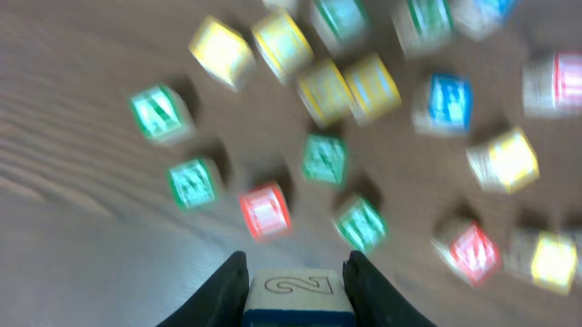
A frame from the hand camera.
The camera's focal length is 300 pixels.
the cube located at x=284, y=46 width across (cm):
3
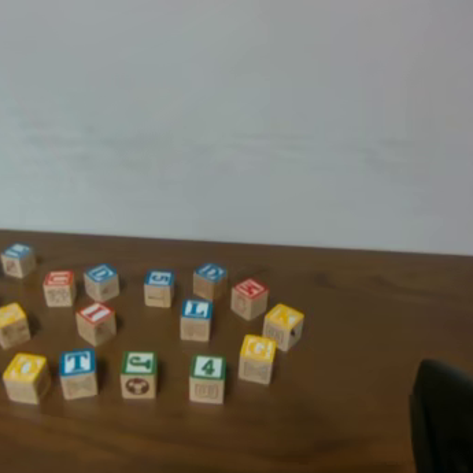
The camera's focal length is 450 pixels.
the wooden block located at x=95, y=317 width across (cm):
4
